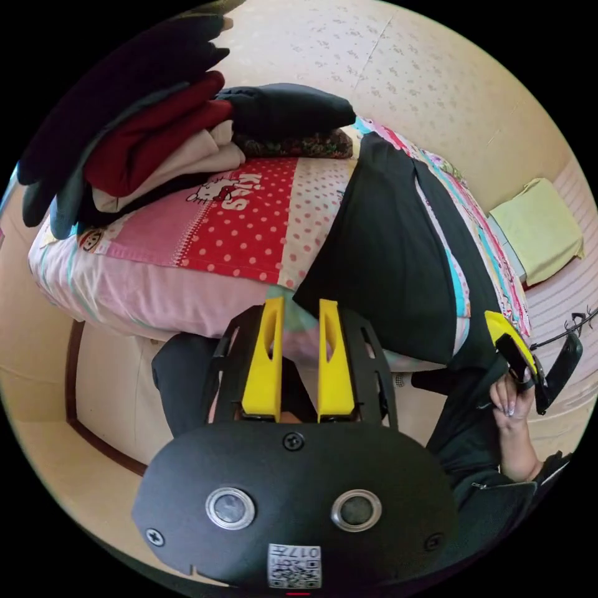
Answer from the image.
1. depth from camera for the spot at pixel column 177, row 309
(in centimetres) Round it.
Depth: 18 cm.
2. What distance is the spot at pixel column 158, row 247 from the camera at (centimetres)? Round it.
Roughly 17 cm.
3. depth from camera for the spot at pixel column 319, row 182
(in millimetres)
Its depth is about 293 mm.
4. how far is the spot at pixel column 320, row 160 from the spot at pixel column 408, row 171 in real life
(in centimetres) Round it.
I'd say 44 cm.
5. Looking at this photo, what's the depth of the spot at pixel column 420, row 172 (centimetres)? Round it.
Depth: 53 cm.
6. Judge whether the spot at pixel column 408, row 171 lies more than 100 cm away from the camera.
Nope.
